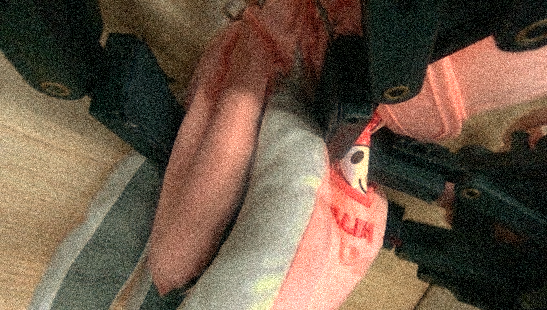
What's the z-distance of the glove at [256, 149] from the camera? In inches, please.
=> roughly 3.0 in
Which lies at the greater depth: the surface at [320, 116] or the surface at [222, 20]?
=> the surface at [222, 20]
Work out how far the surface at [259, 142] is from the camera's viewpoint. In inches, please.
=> roughly 2.9 in
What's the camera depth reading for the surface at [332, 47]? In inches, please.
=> roughly 2.8 in
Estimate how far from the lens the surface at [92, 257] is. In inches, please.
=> roughly 3.6 in
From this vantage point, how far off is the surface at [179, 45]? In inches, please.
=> roughly 4.4 in
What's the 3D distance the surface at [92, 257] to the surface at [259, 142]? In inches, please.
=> roughly 2.8 in
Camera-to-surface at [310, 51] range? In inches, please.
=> roughly 3.4 in
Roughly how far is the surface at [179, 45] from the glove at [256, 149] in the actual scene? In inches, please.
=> roughly 2.6 in
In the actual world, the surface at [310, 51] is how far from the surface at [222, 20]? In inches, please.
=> roughly 2.0 in
